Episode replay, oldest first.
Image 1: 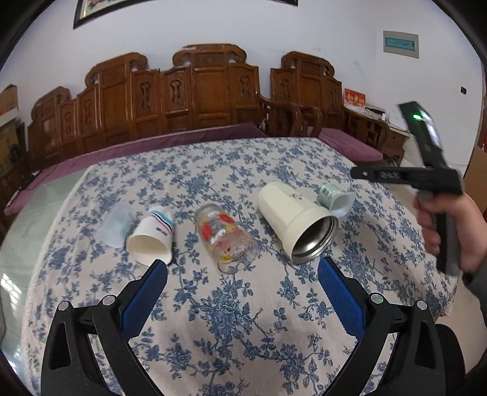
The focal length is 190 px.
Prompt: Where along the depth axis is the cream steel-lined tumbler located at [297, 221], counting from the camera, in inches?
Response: roughly 9.7 inches

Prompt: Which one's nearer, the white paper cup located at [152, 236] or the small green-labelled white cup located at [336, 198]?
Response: the white paper cup

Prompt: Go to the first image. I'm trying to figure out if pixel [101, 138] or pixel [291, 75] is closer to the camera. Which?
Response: pixel [101, 138]

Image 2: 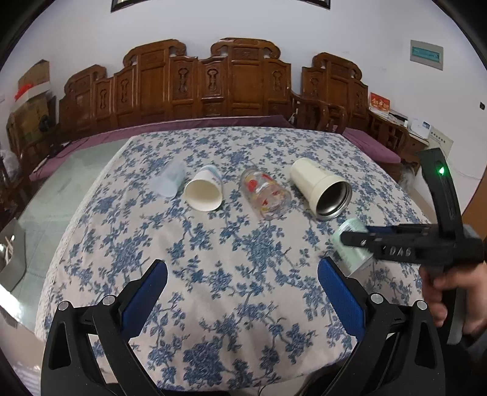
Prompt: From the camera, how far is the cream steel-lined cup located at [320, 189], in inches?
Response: roughly 12.3 inches

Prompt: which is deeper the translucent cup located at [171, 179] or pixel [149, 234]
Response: the translucent cup located at [171, 179]

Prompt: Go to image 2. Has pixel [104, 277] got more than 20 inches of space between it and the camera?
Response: nope

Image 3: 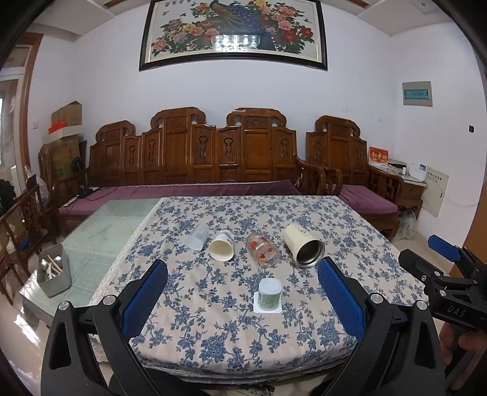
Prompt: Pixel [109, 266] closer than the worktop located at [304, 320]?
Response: nope

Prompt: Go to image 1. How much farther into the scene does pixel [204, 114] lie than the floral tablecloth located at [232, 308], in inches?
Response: roughly 37.3 inches

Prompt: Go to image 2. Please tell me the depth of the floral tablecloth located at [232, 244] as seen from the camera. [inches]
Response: roughly 12.0 inches

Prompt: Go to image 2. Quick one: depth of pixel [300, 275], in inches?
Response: roughly 10.4 inches

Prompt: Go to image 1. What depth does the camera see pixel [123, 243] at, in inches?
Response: roughly 11.1 inches

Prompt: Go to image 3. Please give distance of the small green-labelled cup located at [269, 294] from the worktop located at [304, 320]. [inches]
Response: roughly 4.1 inches

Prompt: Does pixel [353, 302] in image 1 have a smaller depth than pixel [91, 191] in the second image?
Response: yep

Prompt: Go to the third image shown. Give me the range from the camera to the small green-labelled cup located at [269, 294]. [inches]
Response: roughly 13.5 inches

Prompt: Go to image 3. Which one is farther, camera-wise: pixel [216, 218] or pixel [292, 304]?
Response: pixel [216, 218]

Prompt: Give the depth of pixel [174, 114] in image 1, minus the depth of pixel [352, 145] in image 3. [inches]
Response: -17.9 inches

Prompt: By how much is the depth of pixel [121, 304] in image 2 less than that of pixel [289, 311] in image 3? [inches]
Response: 11.7 inches

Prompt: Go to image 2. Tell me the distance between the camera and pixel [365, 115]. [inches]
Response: roughly 51.9 inches

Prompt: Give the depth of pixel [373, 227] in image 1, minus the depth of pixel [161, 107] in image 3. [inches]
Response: -43.6 inches

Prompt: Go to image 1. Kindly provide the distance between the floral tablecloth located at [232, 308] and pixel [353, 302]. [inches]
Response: roughly 7.5 inches

